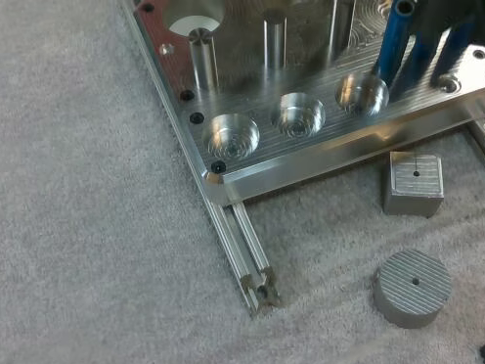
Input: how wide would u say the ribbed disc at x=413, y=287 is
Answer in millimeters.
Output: approx. 51 mm
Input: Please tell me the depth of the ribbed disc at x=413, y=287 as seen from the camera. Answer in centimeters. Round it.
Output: approx. 41 cm
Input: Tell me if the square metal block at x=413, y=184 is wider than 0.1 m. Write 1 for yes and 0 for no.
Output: 0
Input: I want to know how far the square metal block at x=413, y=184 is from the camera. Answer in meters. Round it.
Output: approx. 0.44 m
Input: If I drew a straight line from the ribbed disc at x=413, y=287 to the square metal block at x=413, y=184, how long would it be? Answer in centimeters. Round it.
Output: approx. 8 cm
